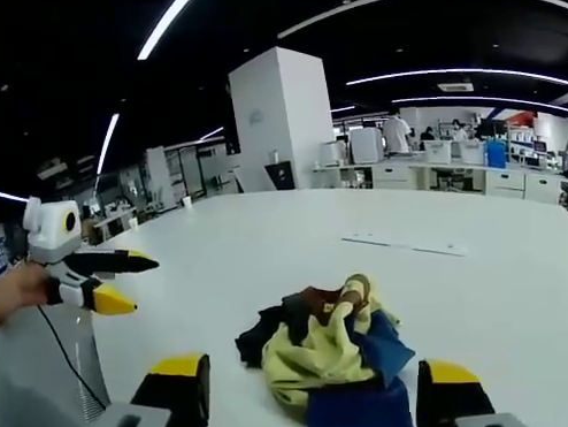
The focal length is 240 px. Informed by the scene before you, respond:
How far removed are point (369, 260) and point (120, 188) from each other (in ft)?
21.178

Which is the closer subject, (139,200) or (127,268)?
(127,268)

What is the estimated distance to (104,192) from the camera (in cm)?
481.6

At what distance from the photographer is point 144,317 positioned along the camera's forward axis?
1.264ft

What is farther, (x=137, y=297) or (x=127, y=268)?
(x=137, y=297)

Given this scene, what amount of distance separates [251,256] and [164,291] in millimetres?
227

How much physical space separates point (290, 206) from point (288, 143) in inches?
81.17

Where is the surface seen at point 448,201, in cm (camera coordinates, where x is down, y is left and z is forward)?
(-6.1, -59.3, 73.5)

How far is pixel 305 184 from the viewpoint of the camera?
3.052 m

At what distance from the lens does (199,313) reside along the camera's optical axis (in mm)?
376

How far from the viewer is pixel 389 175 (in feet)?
7.426

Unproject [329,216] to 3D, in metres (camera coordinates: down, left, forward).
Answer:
(0.011, -0.151, 0.797)

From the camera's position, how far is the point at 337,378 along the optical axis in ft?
0.531

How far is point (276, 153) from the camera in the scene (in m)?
2.986

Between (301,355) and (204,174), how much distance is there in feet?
22.753

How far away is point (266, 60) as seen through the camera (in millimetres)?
2812

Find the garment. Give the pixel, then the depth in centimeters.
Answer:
[316, 337], 19.9 centimeters

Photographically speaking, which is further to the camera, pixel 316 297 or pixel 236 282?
pixel 236 282
